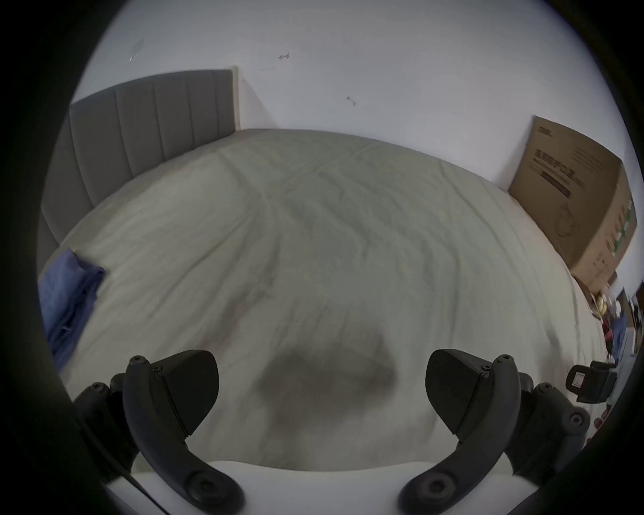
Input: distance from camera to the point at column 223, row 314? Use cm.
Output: 13.6 cm.
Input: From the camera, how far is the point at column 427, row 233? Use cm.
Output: 23.9 cm.
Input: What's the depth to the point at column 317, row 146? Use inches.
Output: 20.3 in.
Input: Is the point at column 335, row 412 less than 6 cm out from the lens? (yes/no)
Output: No.
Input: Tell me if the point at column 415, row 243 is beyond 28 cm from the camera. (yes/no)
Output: No.
